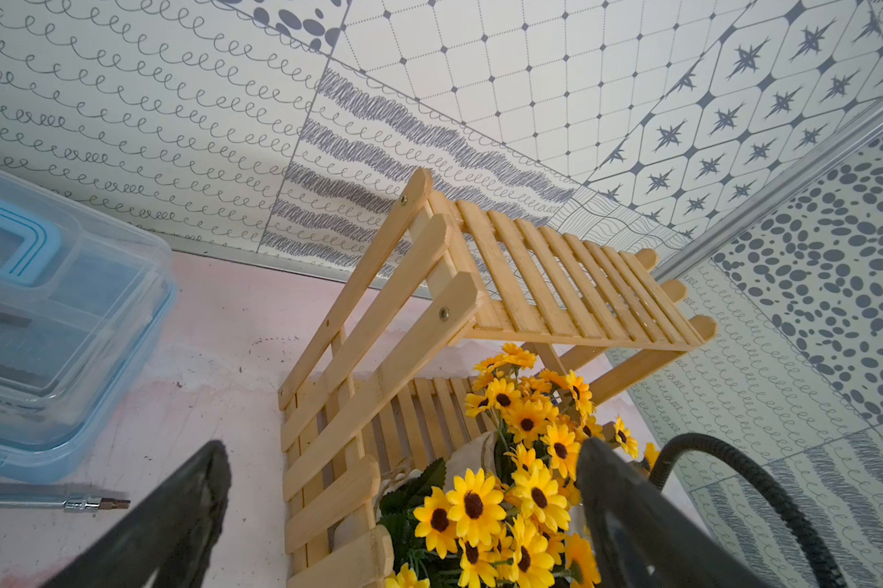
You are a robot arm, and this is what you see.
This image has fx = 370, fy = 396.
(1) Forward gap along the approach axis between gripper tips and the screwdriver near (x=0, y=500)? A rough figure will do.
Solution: Roughly 9 centimetres.
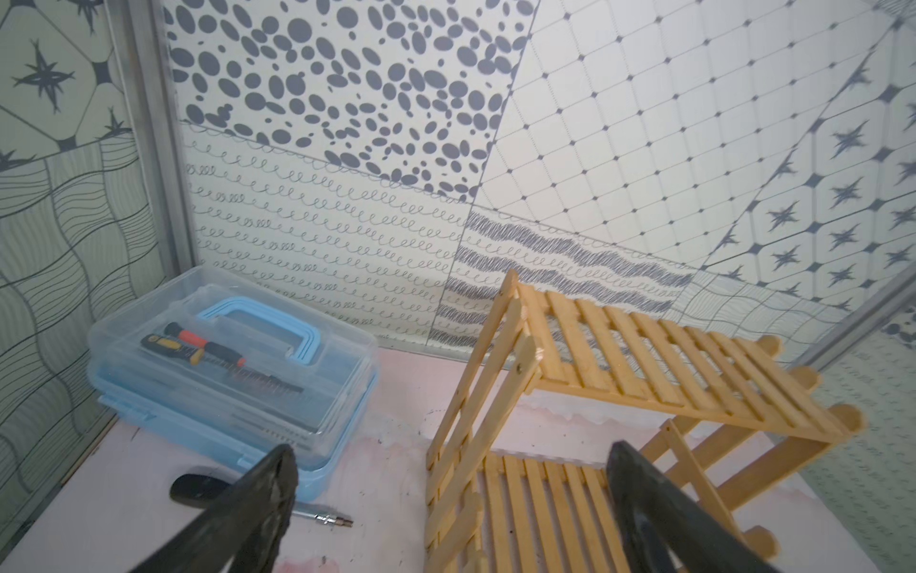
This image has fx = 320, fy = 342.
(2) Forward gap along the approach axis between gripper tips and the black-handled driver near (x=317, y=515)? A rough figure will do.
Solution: Roughly 14 centimetres.
